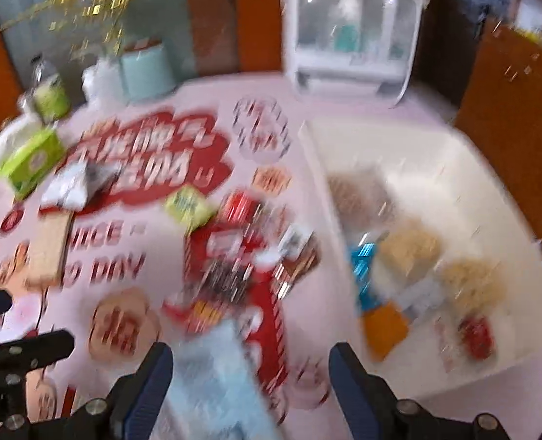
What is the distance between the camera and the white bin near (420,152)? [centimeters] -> The camera is 39.0 centimeters from the white bin near (420,152).
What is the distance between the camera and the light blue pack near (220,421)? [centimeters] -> The camera is 18.7 centimeters from the light blue pack near (220,421).
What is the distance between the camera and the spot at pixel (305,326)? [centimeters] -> The camera is 27.1 centimeters from the spot at pixel (305,326).
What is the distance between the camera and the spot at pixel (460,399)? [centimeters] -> The camera is 21.2 centimeters from the spot at pixel (460,399).
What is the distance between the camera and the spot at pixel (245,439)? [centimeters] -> The camera is 18.0 centimeters from the spot at pixel (245,439).
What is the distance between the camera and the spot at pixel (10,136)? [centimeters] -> The camera is 36.8 centimeters from the spot at pixel (10,136).
